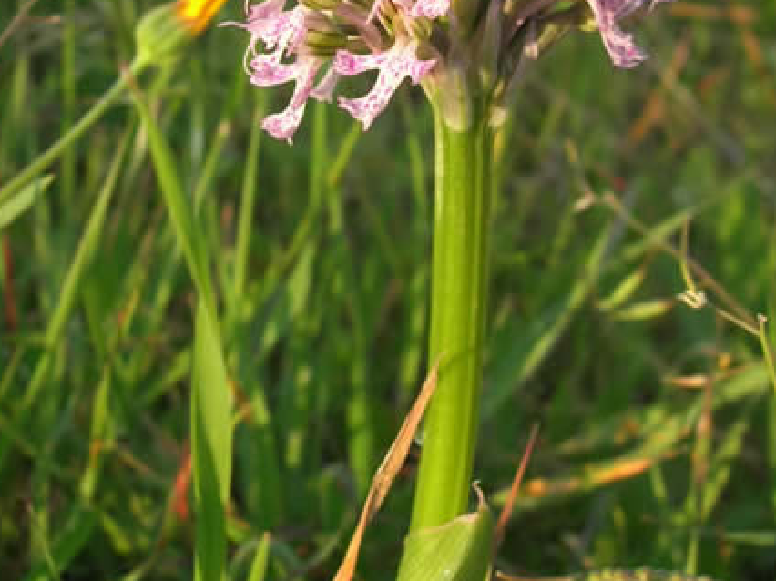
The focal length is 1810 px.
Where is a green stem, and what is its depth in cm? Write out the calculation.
Location: (456, 323)
Edges: (441, 523), (478, 115)
Span in pixels = sqrt((478 - 441)^2 + (523 - 115)^2) = 410 px
Actual span: about 4.4 cm
Depth = focal length * actual span / span in pixels = 1810 * 4.4 / 410 = 19.4 cm
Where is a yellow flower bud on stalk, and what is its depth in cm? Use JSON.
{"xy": [179, 20], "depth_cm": 23.1}
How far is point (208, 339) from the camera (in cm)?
18.8
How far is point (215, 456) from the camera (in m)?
0.189
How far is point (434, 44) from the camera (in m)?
0.190
